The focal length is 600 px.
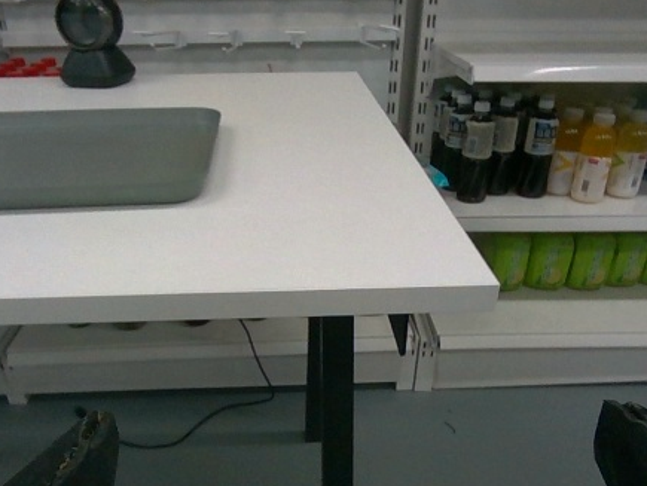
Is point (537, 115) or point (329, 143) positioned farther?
point (537, 115)

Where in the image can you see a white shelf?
[601, 66]

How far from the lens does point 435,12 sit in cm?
142.8

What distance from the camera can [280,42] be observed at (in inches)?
55.78

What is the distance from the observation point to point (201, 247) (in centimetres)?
42.5

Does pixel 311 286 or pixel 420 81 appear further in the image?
pixel 420 81

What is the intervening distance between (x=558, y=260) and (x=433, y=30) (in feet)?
2.054

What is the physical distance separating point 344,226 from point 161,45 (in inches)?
43.65

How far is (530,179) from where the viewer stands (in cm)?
134.9

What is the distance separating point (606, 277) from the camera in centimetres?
151.5

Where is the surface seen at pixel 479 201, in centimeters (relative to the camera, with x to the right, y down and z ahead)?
(34.2, -9.1, 133.2)

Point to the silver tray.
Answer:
(6, 158)

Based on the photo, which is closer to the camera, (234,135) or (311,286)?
(311,286)

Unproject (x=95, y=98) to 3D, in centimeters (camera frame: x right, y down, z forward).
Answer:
(-32.1, -20.4, 84.3)

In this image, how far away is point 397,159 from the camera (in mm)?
610

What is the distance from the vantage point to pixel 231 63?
1433 mm

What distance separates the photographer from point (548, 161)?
1.338m

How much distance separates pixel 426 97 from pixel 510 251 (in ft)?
1.417

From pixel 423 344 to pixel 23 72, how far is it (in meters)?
1.016
